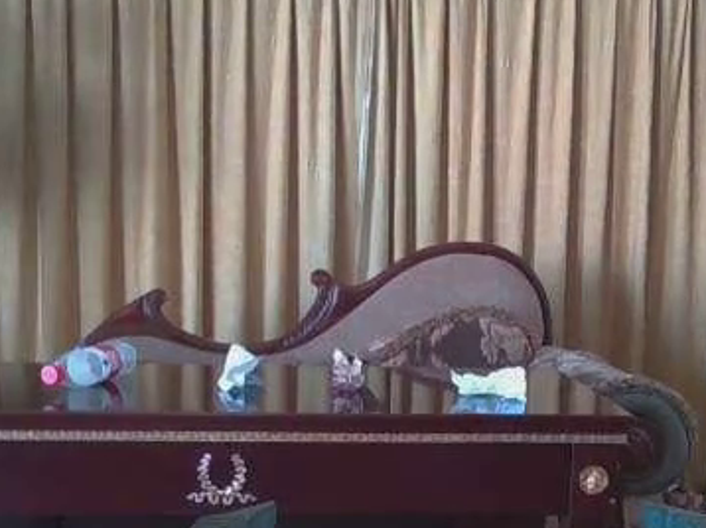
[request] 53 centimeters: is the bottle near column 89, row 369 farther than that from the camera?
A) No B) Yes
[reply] B)
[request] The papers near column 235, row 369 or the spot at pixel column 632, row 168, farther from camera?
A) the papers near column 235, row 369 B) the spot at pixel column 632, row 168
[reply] B)
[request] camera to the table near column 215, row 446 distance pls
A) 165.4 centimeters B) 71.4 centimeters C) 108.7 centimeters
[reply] C)
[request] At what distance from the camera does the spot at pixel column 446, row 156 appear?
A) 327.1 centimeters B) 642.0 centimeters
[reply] A)
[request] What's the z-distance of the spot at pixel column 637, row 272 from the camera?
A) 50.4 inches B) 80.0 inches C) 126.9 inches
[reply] C)
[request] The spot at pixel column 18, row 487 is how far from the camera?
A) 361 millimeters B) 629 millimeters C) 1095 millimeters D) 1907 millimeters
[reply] C)
